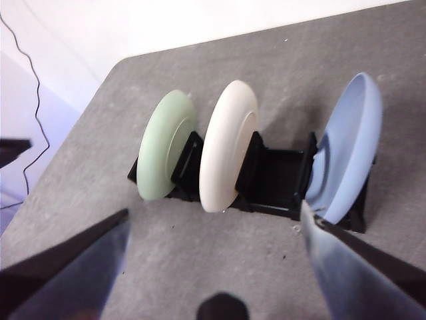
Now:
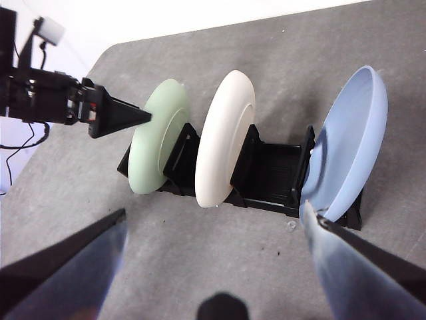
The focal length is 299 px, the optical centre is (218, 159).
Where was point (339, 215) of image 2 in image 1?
[339, 216]
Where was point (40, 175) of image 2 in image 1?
[55, 185]
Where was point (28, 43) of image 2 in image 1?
moved
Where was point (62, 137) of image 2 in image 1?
[76, 147]
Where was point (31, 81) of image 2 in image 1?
moved
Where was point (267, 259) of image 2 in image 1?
[273, 262]
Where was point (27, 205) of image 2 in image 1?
[43, 213]
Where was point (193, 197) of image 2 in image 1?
[199, 202]
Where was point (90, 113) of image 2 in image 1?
moved
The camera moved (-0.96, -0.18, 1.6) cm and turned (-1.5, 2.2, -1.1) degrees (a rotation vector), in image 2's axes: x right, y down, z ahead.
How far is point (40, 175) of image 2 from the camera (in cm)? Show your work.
Same point in image 1: (55, 185)
Lens distortion: small
With the camera's turn undone = (55, 185) rotated by (1.5, -2.2, 1.1) degrees = (40, 174)
Disparity in y = 174 - 175 = -1 px, too small to triangulate
Estimated depth ≈ 77.6 cm
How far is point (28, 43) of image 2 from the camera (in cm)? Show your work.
Same point in image 1: it moved, so can't triangulate
Estimated depth ≈ 32.8 cm
